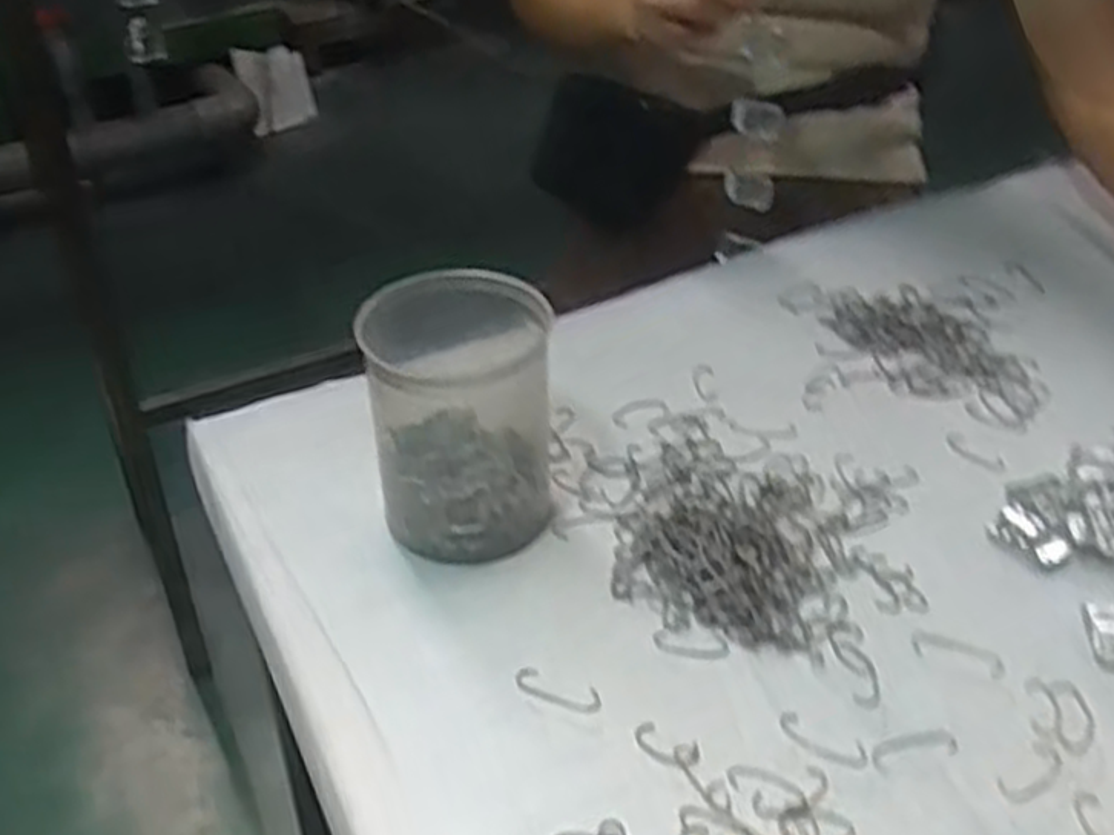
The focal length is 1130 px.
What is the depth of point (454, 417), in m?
0.597
